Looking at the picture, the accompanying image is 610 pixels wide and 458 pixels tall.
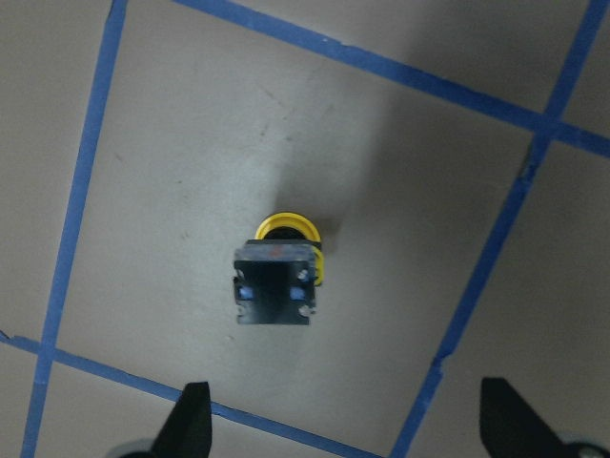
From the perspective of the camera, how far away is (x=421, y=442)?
29.1 cm

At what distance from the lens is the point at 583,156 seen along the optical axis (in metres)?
0.239

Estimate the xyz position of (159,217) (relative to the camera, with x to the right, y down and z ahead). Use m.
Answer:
(-0.089, -0.007, 0.259)

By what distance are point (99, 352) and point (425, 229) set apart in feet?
0.716

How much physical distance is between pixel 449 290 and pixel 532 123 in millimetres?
102

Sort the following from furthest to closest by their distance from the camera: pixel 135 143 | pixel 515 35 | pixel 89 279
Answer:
pixel 89 279 > pixel 135 143 > pixel 515 35

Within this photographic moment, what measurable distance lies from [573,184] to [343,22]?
0.151m

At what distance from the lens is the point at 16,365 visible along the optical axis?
29.2 centimetres

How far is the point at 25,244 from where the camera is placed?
10.56 inches

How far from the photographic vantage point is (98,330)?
281mm

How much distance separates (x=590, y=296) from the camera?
0.259 meters

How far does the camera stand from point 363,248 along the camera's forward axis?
0.848 ft

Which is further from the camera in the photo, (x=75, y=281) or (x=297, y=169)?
(x=75, y=281)

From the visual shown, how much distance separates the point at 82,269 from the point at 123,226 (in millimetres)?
40

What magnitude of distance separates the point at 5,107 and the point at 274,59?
154 mm

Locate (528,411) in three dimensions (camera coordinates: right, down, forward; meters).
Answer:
(0.058, 0.049, 0.119)

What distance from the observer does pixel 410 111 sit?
23.6cm

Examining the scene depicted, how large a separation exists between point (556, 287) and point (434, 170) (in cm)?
10.1

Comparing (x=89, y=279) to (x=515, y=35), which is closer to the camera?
(x=515, y=35)

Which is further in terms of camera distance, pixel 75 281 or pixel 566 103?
pixel 75 281

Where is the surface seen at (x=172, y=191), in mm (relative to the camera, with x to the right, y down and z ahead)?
(-80, -21, 255)

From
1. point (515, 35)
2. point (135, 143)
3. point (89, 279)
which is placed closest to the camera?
point (515, 35)

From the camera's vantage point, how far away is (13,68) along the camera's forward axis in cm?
24.2
